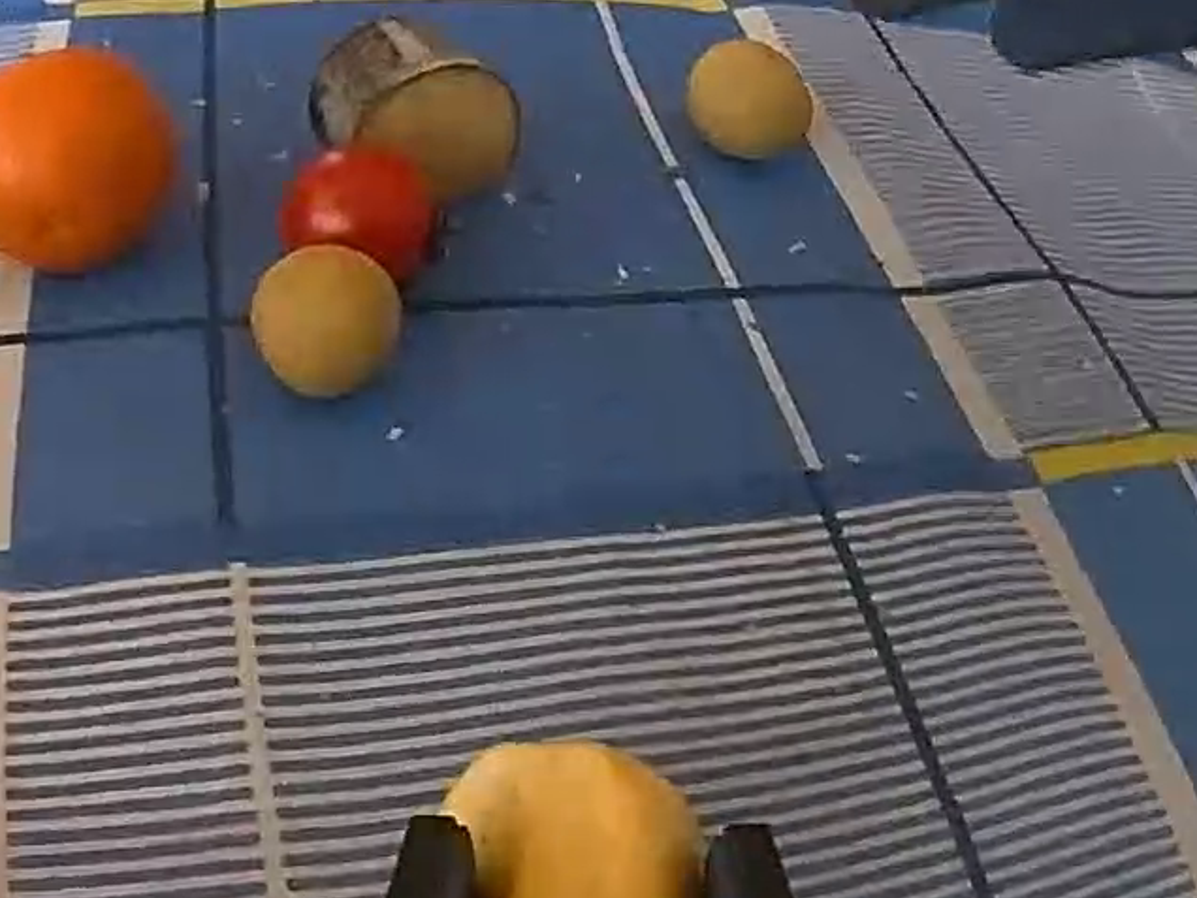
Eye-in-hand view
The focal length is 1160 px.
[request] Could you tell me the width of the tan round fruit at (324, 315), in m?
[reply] 0.024 m
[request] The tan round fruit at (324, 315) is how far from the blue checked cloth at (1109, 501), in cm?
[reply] 14.4 cm
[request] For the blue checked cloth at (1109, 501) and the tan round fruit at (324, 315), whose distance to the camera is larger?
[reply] the blue checked cloth
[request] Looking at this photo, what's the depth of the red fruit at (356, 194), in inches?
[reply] 7.3 in
